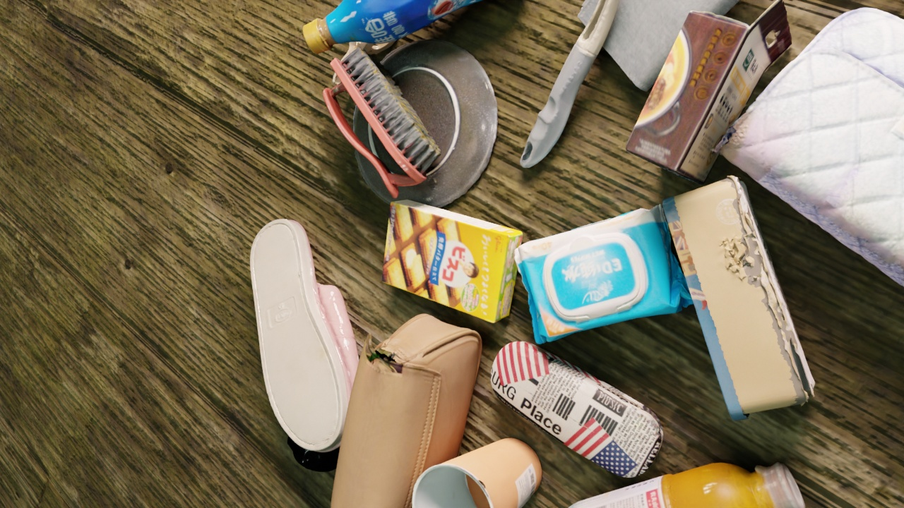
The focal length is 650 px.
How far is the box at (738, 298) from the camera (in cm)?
48.2
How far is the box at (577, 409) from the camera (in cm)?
58.0
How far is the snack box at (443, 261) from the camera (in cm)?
63.5
